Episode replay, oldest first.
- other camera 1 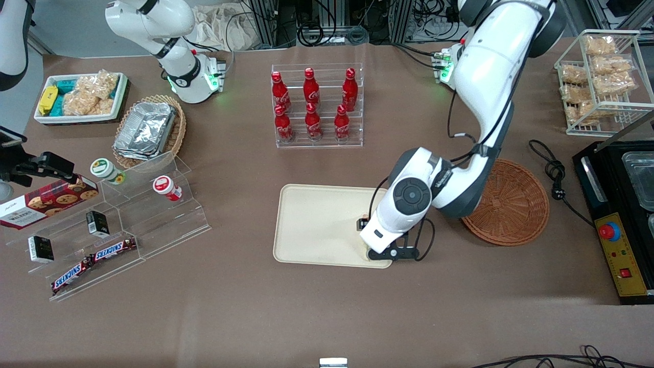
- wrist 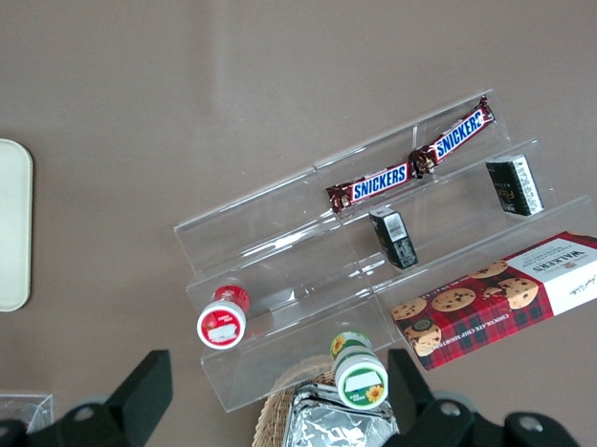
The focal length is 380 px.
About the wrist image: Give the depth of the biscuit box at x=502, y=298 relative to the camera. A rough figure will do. The biscuit box at x=502, y=298 sits about 36 cm away.
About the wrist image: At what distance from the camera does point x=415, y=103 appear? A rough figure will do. Close to 56 cm.
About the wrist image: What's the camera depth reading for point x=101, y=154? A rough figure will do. The camera is 55 cm from point x=101, y=154.
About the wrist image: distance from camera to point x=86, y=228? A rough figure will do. 57 cm from the camera.
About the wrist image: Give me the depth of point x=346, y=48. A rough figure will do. It's roughly 54 cm from the lens.
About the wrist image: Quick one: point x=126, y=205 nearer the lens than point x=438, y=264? no
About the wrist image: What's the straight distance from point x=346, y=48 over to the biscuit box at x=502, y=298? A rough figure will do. I get 39 cm.
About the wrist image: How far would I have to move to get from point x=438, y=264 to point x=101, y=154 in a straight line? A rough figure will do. It comes to 48 cm.
